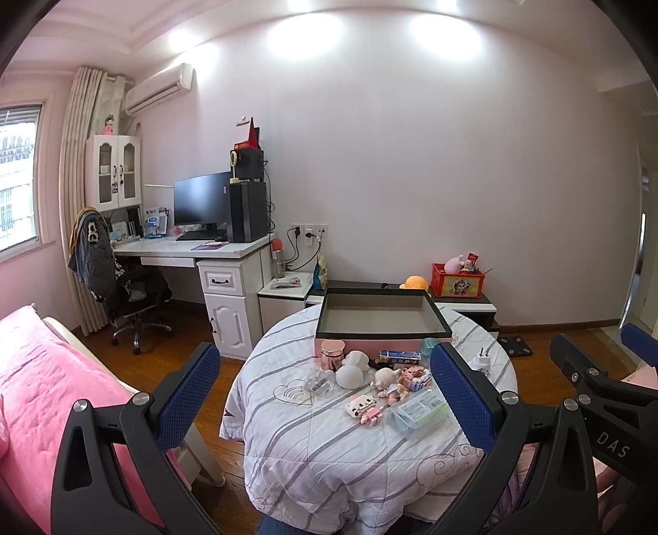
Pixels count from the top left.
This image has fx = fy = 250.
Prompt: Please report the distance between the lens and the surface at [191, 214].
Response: 1.70m

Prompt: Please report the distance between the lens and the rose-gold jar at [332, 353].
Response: 0.44m

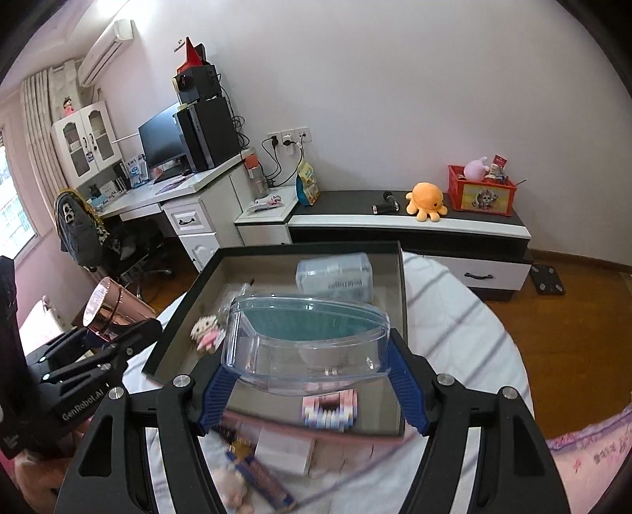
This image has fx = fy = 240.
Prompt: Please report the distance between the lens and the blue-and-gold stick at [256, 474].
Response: 0.15m

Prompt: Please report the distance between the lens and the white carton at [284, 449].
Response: 0.18m

